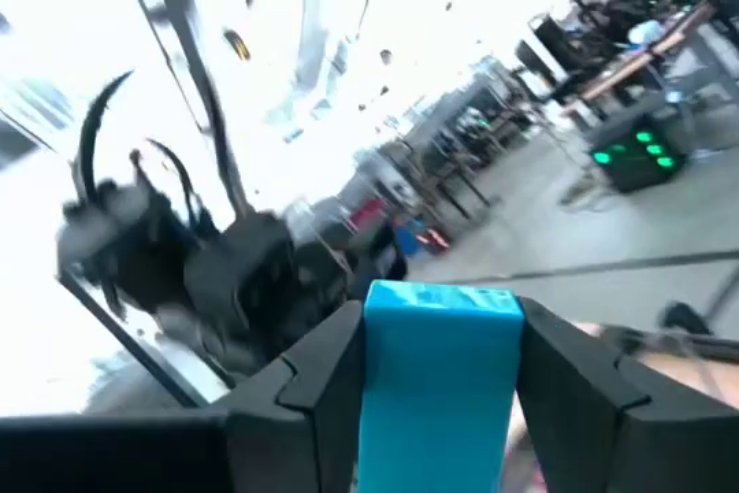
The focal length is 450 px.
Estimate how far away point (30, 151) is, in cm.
217.7
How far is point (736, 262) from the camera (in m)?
1.957
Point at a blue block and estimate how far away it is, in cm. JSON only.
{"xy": [444, 329], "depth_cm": 8.8}
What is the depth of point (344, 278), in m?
0.276
